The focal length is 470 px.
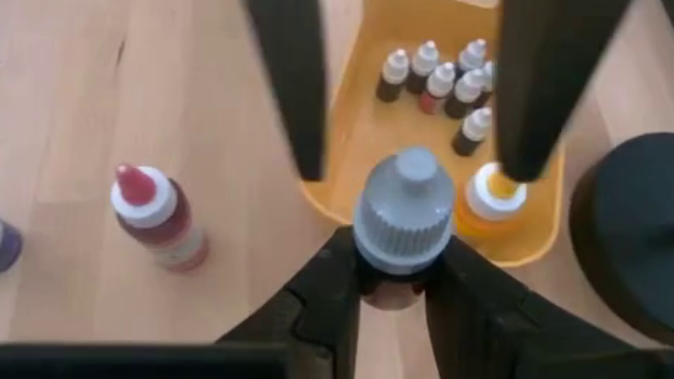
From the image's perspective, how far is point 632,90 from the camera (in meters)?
0.386

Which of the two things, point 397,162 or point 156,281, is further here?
point 156,281

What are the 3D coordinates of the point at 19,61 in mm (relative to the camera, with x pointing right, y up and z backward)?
(-239, 96, -349)

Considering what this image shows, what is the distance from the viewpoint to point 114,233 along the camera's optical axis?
0.305m

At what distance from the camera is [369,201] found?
0.078 metres

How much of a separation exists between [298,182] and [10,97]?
0.219 meters

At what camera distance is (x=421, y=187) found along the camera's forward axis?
7.1 centimetres

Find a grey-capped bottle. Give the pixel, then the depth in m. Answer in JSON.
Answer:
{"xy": [398, 219], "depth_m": 0.074}

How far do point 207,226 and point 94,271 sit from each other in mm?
74

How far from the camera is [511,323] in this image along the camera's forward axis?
6.4 cm

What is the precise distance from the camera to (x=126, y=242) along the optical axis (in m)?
0.304

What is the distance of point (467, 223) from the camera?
25.0 centimetres

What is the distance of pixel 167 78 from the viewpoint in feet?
1.161

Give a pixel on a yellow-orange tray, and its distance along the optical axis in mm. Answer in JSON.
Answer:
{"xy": [378, 10], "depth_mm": 342}

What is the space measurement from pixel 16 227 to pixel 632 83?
479 millimetres

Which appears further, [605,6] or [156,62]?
[156,62]

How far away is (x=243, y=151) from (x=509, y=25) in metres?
0.280

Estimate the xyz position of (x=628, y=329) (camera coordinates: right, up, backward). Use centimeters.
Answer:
(19.4, -9.3, -30.9)

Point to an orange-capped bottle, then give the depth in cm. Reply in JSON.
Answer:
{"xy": [493, 198], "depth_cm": 23.0}

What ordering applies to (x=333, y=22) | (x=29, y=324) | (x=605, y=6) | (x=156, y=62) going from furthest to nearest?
(x=333, y=22), (x=156, y=62), (x=29, y=324), (x=605, y=6)
